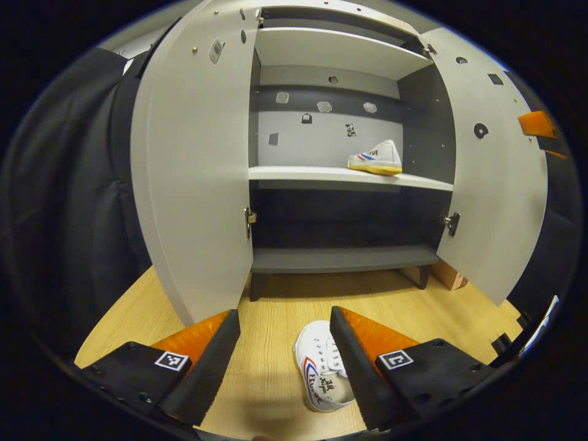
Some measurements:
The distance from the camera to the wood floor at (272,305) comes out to 16.1 inches.
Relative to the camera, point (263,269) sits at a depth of 14.7 inches.
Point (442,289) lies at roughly 16.8 inches from the camera.
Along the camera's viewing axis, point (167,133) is 3.7 inches out.
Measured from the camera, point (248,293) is 17.6 inches away.
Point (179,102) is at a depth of 3.8 inches.
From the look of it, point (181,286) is 4.6 inches from the camera.
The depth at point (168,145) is 3.8 inches.
